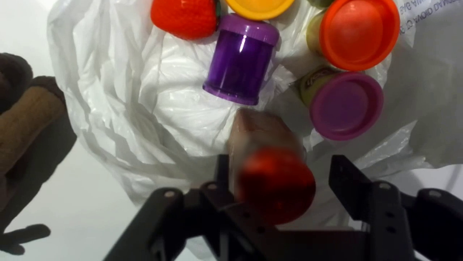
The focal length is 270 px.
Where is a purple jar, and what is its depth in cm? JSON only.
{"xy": [248, 37], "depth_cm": 18.2}
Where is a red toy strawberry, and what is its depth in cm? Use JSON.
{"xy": [185, 17], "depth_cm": 17.8}
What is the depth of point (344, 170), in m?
0.14
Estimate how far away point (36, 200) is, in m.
0.26
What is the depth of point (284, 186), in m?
0.14
